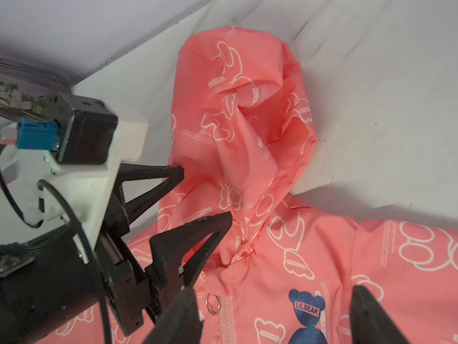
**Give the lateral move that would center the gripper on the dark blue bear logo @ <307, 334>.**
right 3.2 cm

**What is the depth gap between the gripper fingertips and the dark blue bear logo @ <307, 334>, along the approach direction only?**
10.5 cm

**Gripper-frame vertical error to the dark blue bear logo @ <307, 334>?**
down 18.4 cm

